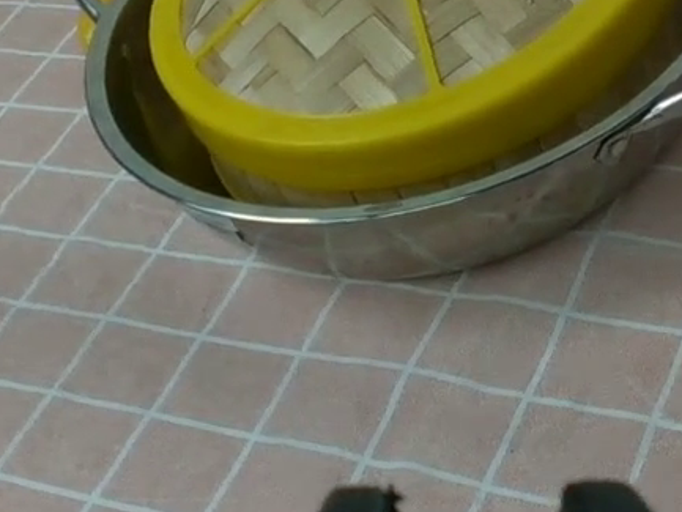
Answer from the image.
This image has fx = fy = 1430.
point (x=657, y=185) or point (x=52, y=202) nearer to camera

point (x=657, y=185)

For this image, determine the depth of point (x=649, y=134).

20.7 inches

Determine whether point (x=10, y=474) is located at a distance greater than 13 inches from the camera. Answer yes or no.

yes

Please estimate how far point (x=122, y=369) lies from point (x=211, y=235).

3.0 inches

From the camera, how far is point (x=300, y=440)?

20.8 inches

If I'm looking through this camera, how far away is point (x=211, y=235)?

24.5 inches

